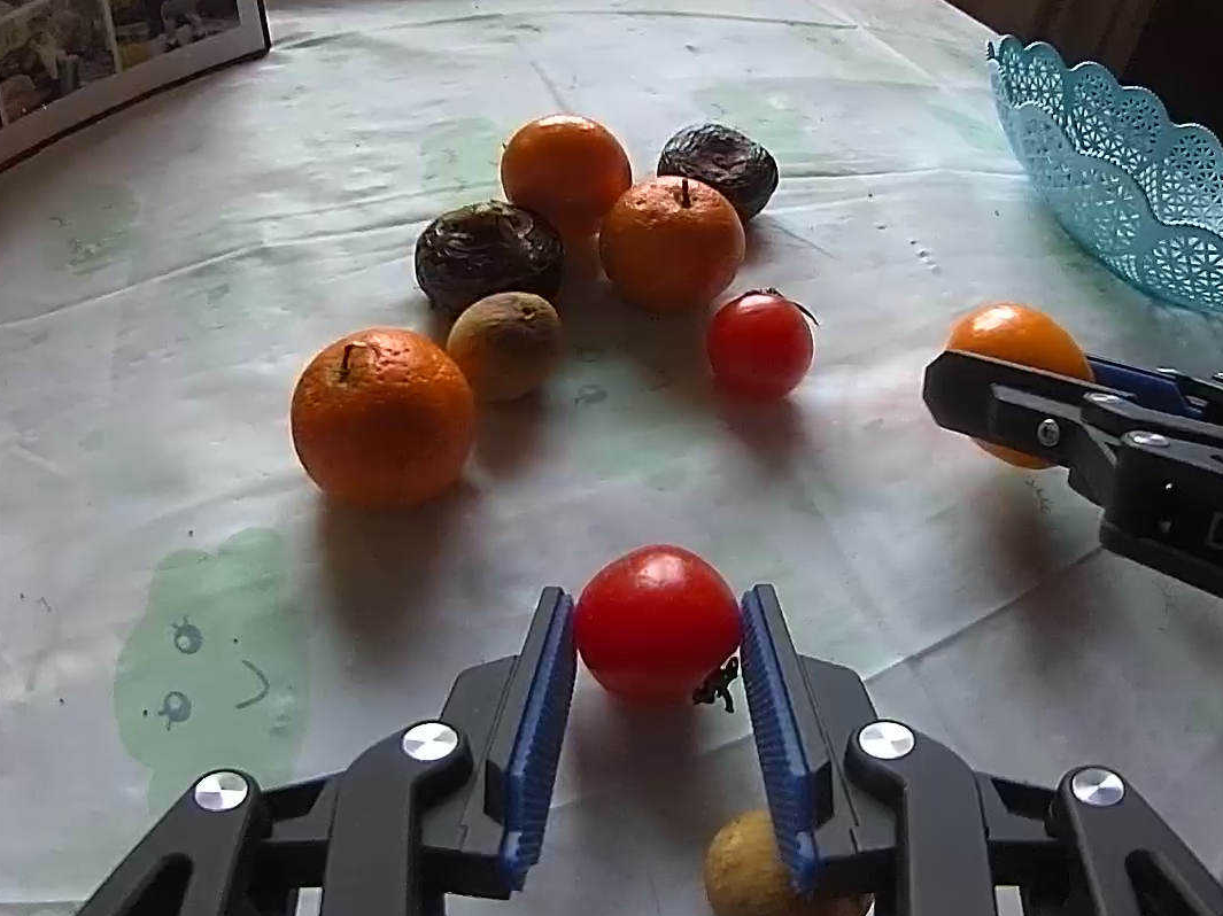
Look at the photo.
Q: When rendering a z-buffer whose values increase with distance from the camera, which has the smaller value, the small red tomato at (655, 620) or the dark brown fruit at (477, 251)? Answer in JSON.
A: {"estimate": "the small red tomato"}
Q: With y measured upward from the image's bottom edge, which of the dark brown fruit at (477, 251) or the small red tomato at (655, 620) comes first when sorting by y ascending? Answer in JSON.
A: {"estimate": "the small red tomato"}
